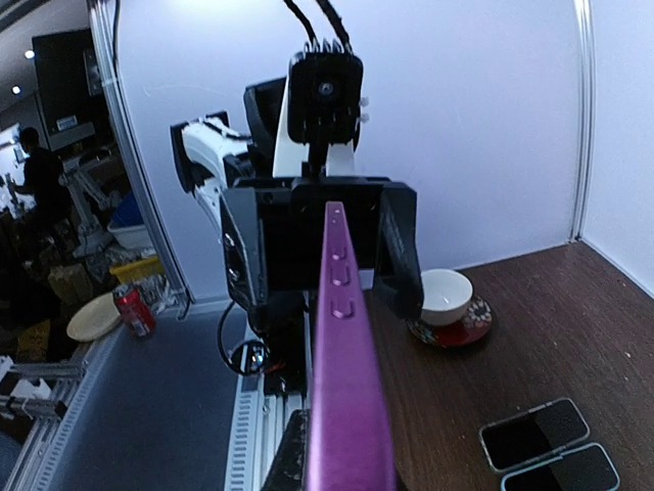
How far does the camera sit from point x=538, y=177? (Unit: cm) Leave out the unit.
72.1
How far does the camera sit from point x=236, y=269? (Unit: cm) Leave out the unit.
18.7
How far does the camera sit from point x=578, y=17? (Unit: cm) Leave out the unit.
54.5
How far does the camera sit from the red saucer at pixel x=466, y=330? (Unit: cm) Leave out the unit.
55.1
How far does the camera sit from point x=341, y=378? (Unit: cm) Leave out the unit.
6.5
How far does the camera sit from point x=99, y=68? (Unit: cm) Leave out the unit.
50.9
